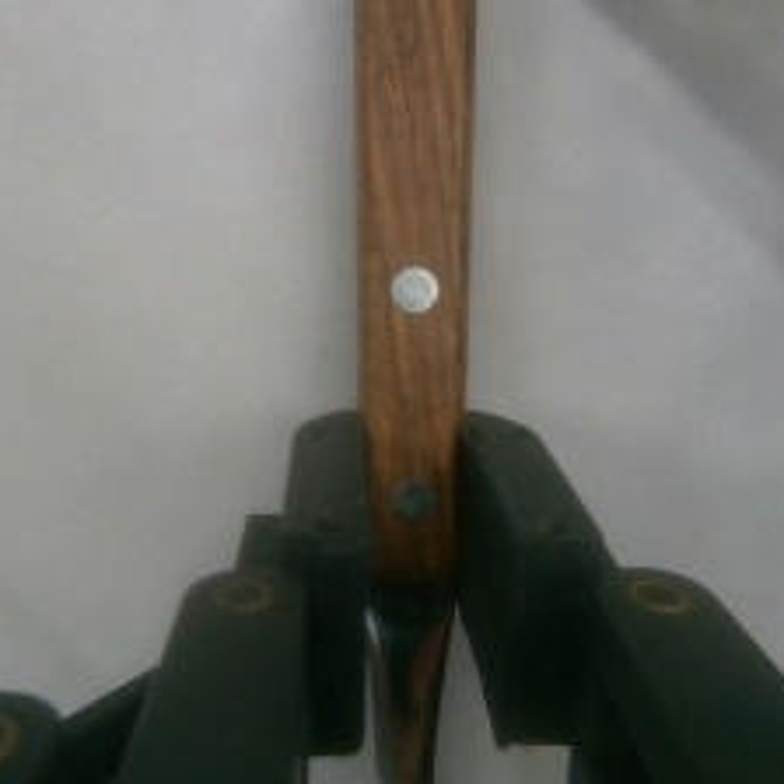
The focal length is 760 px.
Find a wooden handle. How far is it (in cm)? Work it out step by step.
Location: (418, 33)
Opposite edges: (362, 292), (467, 292)
Span in pixels = 467 - 362 = 105 px
Actual span ≈ 1.2 cm
Distance from the camera = focal length × actual span / span in pixels = 760 × 1.2 / 105 = 8.7 cm
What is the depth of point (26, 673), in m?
0.118
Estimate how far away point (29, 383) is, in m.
0.118
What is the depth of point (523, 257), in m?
0.115
